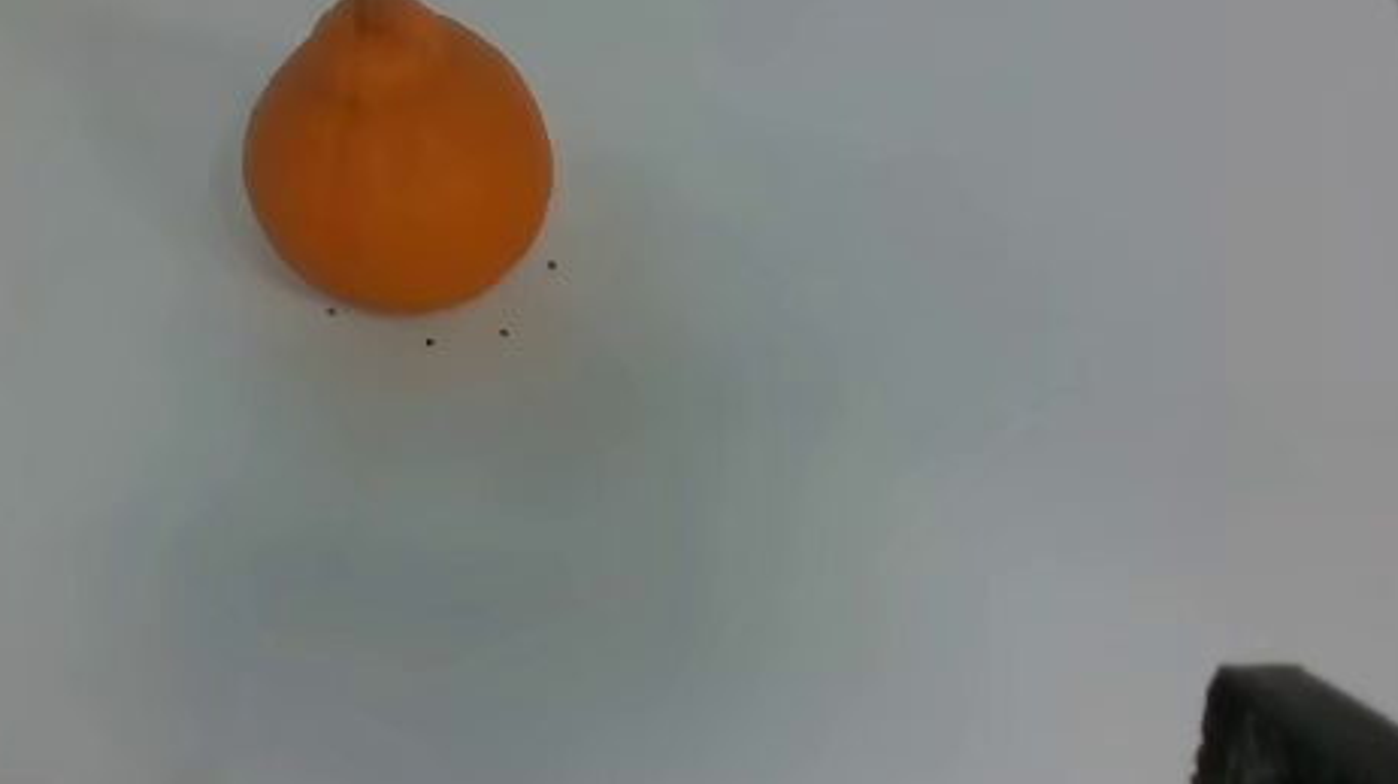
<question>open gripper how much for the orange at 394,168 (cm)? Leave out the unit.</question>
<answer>8.0</answer>
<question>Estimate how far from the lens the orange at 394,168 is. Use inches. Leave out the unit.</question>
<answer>17.9</answer>
